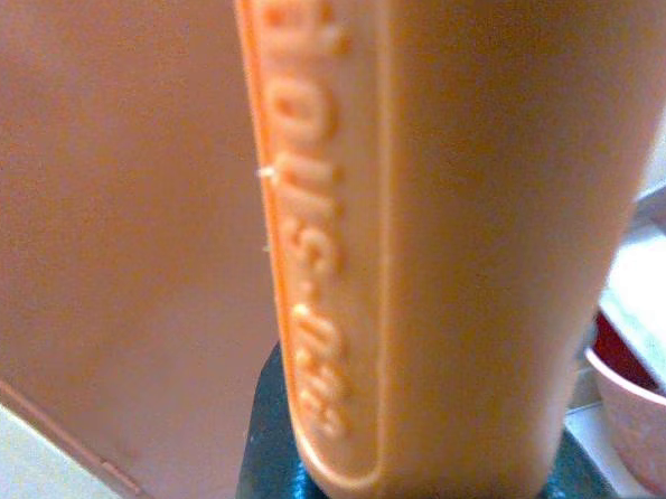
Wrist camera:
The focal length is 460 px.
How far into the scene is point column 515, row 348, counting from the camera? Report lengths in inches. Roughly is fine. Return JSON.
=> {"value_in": 2}
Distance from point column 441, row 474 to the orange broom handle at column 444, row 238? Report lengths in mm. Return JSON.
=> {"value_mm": 36}
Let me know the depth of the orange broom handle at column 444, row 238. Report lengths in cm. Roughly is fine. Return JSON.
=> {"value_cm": 5}
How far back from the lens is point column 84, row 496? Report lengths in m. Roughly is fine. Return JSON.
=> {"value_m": 0.87}
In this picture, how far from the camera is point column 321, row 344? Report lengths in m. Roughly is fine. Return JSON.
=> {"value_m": 0.06}
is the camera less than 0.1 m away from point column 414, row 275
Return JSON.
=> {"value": true}
